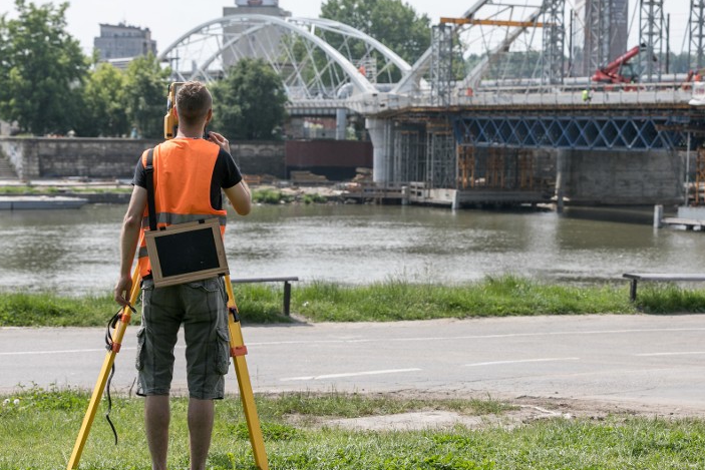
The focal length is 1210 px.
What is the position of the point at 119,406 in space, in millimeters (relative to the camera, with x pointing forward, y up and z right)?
(10605, -1502, -2037)

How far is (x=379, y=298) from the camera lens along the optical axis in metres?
19.0

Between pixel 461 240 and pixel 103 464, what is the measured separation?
1913 inches

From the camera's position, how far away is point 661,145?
7421 cm

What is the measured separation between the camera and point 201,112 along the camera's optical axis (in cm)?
735

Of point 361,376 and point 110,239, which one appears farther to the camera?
point 110,239

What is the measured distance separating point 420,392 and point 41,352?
4754 mm

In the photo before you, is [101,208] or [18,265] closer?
[18,265]

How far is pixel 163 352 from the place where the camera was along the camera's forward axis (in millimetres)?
7310

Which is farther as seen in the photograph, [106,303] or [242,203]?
[106,303]

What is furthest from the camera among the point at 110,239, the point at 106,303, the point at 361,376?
the point at 110,239

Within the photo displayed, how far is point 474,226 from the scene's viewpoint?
65.6 m

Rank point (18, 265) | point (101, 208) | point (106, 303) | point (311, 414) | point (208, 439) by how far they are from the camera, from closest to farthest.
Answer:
point (208, 439), point (311, 414), point (106, 303), point (18, 265), point (101, 208)

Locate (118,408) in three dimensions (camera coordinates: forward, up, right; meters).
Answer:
(10.51, -1.51, -2.03)

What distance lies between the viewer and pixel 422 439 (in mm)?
8853

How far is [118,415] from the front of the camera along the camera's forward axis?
10.1 m

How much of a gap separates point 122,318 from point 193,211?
890 mm

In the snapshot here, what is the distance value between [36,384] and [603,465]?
238 inches

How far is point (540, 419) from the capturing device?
10.7m

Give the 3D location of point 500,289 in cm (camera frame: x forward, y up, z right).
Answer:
(2081, -94, 257)

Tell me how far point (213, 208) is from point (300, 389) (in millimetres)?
5239

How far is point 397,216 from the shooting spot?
73.7m

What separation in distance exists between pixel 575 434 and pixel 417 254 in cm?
3824
